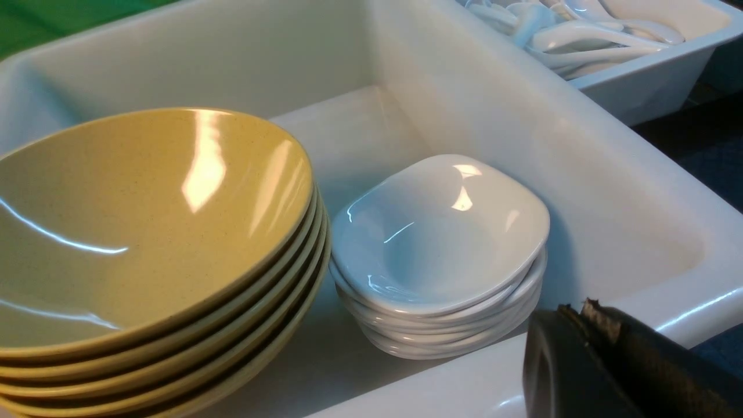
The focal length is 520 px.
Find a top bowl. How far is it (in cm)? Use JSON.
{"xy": [439, 237], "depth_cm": 34.7}
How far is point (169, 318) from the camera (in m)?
0.218
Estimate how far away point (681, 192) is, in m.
0.217
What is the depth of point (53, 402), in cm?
23.3
